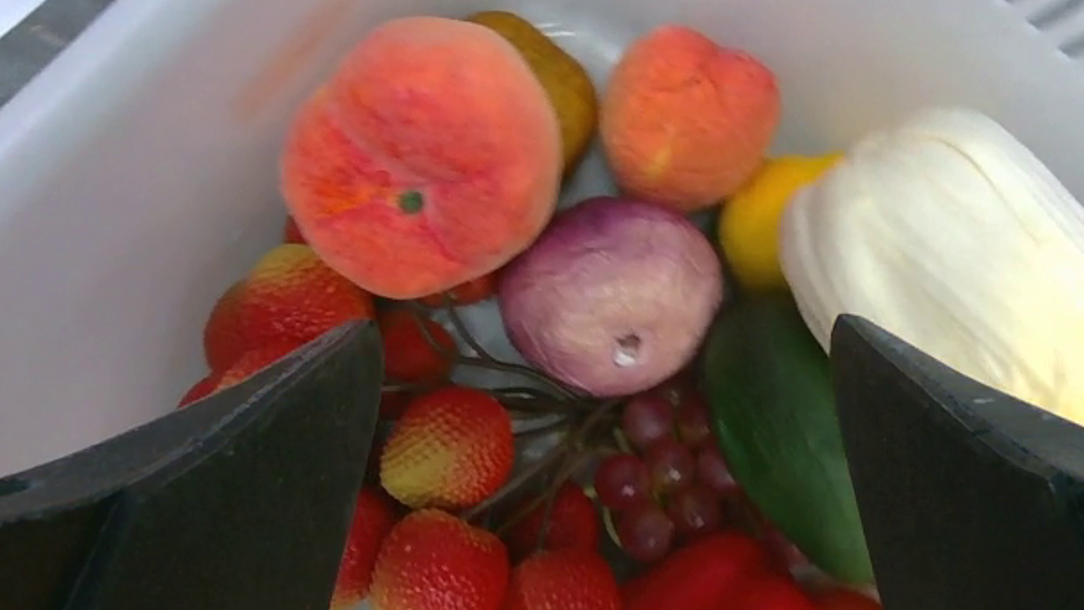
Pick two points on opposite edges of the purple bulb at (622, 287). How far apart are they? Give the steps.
Physical size: about 6.8 cm
Edge pixels: (543, 370), (688, 220)
Size in pixels = sqrt((688 - 543)^2 + (370 - 220)^2) = 209 px
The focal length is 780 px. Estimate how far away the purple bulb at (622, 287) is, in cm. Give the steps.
Distance = focal length * physical size / size in pixels = 780 * 6.8 / 209 = 25.4 cm
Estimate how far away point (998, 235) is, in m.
0.185
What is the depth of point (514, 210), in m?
0.207
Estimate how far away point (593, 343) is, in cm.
24.7
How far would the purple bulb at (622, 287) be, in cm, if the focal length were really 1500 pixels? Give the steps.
Distance = focal length * physical size / size in pixels = 1500 * 6.8 / 209 = 48.8 cm
